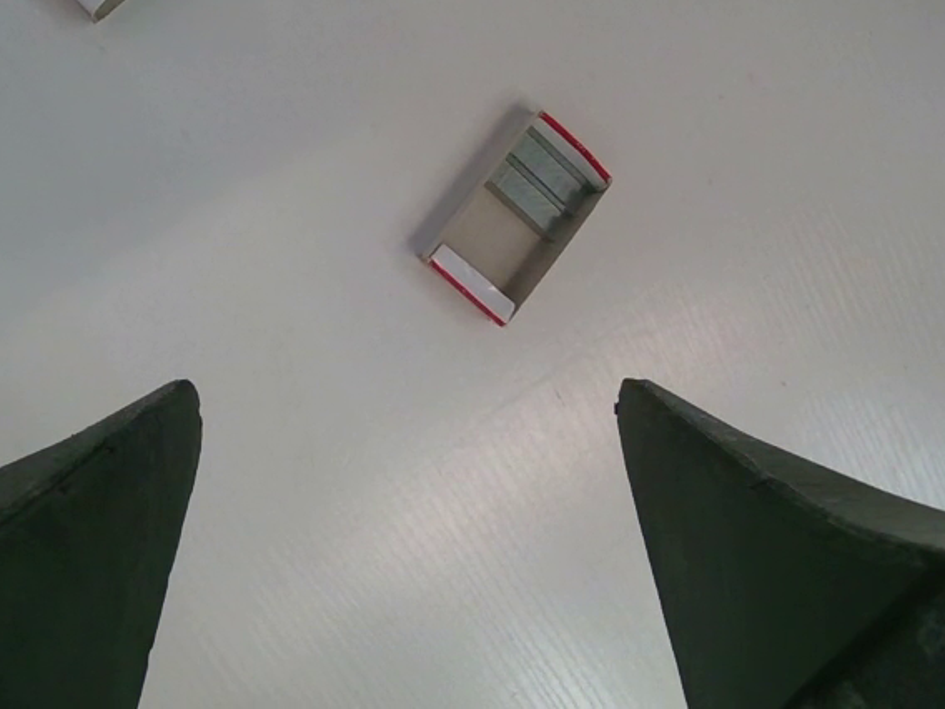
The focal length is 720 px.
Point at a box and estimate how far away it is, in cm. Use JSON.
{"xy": [513, 225], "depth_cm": 25.9}
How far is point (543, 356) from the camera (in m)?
0.27
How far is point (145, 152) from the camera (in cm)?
22.4
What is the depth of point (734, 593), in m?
0.10
